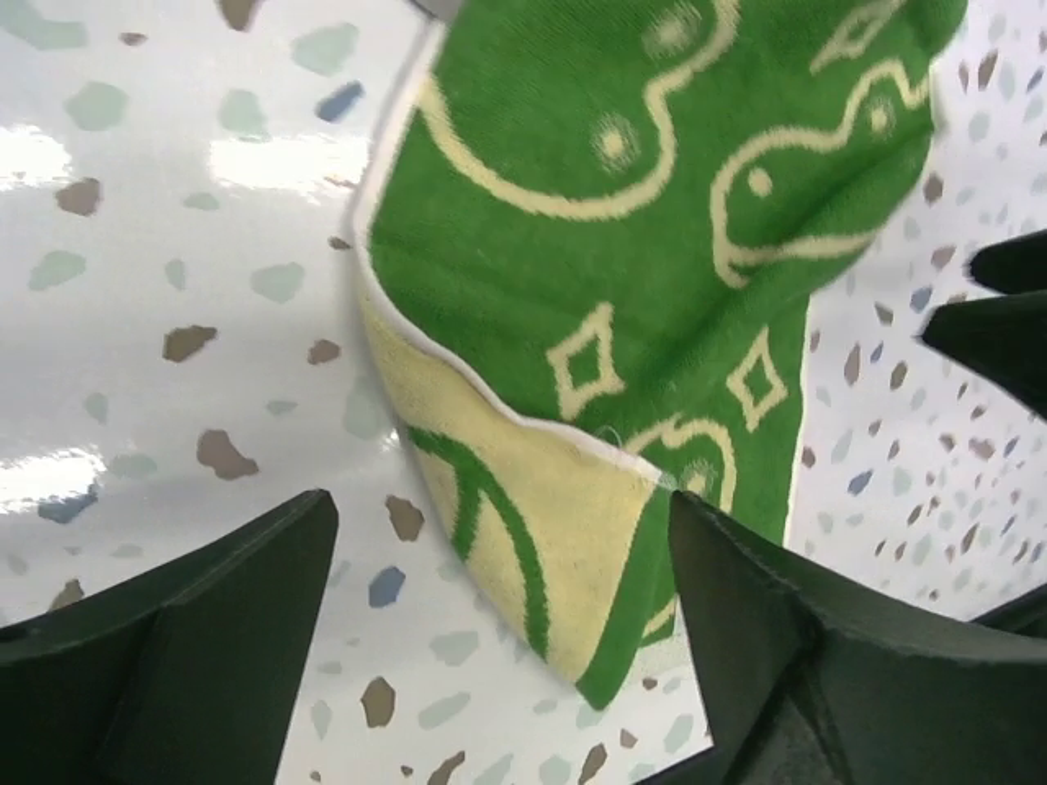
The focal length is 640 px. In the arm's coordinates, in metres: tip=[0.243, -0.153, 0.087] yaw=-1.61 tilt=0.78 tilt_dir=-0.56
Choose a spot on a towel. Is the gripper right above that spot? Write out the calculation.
Towel: at (624, 187)
Going straight down, the gripper lands at: (416, 441)
Gap right in the image ~ 0.085 m
Gap up in the image ~ 0.085 m
Image right, in the arm's axes = (cos(yaw), sin(yaw)) = (cos(-1.61), sin(-1.61)) = (-0.039, -0.999)
Image up, in the arm's axes = (-sin(yaw), cos(yaw)) = (0.999, -0.039)
Move = gap right * image right + gap up * image up = 0.085 * (-0.039, -0.999) + 0.085 * (0.999, -0.039) = (0.082, -0.088) m
Target = tip + move = (0.243, -0.153) + (0.082, -0.088) = (0.325, -0.241) m
Length of the move = sqrt(0.082**2 + (-0.088)**2) = 0.120 m
Lined up (within 0.02 m)? 0.120 >= 0.02, so no
